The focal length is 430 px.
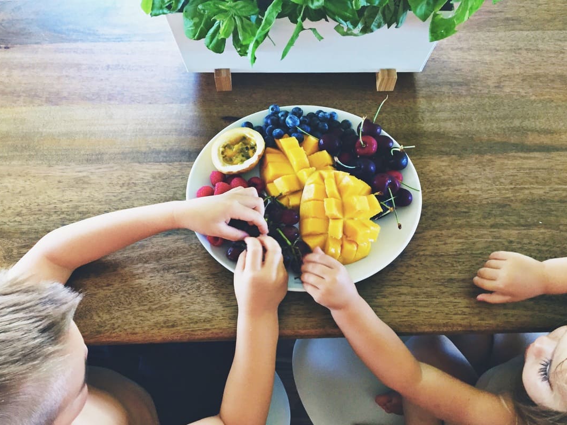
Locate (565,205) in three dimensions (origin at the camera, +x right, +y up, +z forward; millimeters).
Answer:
(554, 13, 832)

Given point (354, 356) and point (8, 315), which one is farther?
point (354, 356)

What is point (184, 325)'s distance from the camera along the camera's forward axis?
2.38ft

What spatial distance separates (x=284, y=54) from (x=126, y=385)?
2.40ft

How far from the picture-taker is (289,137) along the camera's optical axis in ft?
2.77

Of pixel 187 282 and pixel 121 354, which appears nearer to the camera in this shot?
pixel 187 282

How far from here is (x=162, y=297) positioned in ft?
2.46

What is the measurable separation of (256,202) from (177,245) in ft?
0.55

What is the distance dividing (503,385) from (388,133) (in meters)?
0.55

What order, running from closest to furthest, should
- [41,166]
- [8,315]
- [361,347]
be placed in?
[8,315], [361,347], [41,166]

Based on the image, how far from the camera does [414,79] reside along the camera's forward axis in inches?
38.6

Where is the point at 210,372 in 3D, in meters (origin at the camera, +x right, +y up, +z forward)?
(-0.15, -0.34, 0.91)

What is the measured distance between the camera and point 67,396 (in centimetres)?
60

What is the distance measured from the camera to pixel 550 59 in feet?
3.24

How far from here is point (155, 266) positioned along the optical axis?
78 cm

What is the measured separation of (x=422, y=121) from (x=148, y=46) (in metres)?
0.65

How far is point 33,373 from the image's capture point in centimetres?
54

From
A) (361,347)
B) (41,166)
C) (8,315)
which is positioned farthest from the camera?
(41,166)

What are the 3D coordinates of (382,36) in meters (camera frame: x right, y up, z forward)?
(0.20, 0.35, 0.86)

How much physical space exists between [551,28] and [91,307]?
1.18 meters

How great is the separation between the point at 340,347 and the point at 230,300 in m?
0.30

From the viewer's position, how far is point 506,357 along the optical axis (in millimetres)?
954

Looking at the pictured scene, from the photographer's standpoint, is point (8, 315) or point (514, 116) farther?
point (514, 116)
